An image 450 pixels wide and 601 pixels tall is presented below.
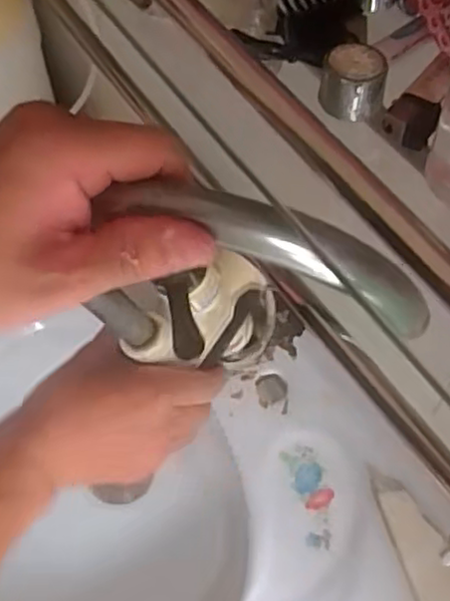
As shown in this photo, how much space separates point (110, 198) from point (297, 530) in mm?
376

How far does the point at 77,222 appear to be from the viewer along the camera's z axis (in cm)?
26.0

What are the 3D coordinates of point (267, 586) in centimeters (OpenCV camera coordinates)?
(3.4, 21.2, 53.7)

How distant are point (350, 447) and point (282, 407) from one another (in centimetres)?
6.7

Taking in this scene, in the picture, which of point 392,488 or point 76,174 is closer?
point 76,174

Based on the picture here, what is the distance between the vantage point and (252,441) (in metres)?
0.592

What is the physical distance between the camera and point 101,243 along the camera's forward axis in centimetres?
25.4

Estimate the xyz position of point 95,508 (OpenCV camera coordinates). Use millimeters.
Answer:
(-132, 215, 767)

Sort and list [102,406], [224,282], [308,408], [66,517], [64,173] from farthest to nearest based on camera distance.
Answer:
[66,517] > [308,408] > [224,282] > [102,406] > [64,173]

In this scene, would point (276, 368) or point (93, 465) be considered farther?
point (276, 368)

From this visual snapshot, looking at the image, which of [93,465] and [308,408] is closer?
[93,465]

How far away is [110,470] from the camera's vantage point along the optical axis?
0.482 m

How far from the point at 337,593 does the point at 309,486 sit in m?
0.080

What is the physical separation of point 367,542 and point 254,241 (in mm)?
364

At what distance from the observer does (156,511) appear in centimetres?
74.2

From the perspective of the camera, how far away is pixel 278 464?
0.581 metres

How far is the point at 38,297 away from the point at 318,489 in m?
0.375

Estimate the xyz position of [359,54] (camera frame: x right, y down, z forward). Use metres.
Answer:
(0.048, -0.088, 0.231)

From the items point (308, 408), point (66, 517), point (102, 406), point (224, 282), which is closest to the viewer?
point (102, 406)

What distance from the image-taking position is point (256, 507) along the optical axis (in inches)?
22.43

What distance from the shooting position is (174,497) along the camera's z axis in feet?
2.452

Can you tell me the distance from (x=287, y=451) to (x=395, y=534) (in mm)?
107

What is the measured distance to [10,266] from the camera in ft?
0.825
